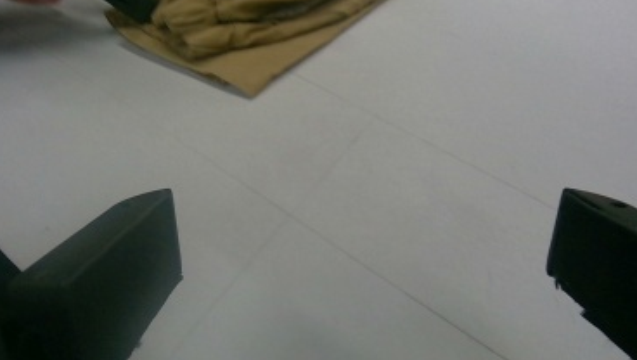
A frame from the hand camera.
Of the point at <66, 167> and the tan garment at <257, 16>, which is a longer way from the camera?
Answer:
tan garment at <257, 16>
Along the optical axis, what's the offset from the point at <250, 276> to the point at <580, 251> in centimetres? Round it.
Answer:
-12
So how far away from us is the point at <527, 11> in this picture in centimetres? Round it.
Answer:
31
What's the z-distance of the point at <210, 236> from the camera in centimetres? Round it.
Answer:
21
